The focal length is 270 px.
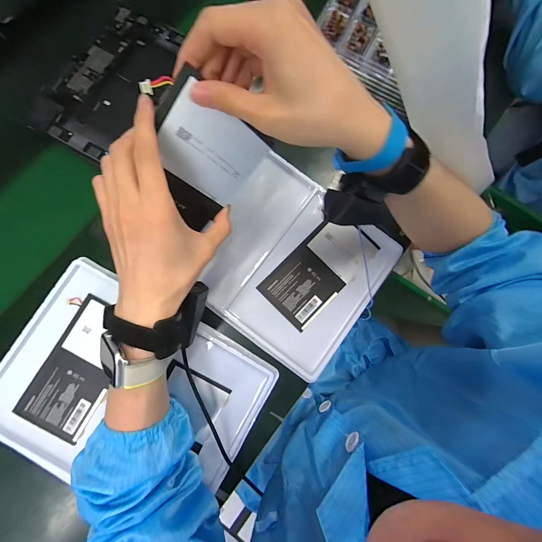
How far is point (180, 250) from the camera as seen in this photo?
0.742 ft

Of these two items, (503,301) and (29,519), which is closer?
(503,301)

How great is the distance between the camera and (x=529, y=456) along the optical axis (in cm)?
17.9

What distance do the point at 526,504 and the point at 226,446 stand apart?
30.4cm

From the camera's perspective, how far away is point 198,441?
358mm

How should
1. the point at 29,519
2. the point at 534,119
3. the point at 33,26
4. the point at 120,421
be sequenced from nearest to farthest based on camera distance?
the point at 120,421, the point at 29,519, the point at 33,26, the point at 534,119

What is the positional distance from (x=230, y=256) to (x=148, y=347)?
0.200 m

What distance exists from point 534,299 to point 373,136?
20.6 centimetres

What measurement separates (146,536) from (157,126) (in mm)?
348

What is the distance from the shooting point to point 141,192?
0.675ft

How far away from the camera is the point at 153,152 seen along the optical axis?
7.99 inches

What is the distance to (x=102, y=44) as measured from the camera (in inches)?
16.91

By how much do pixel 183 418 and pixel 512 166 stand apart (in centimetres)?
81.7

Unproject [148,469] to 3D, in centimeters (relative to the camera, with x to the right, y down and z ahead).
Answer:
(-11.1, 18.0, 24.6)

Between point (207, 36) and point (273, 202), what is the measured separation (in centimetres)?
24.2

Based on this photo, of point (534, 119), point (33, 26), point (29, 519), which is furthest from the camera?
point (534, 119)

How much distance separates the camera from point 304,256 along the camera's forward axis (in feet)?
1.314

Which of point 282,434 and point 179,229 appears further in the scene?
point 282,434

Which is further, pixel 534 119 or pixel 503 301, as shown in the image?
pixel 534 119

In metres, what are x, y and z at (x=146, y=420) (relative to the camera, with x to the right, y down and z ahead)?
(-0.116, 0.139, 0.253)

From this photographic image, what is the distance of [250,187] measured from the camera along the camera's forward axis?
40.8 cm

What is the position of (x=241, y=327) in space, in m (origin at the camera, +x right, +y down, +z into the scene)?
(-0.041, 0.079, 0.380)

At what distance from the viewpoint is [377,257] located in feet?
1.338
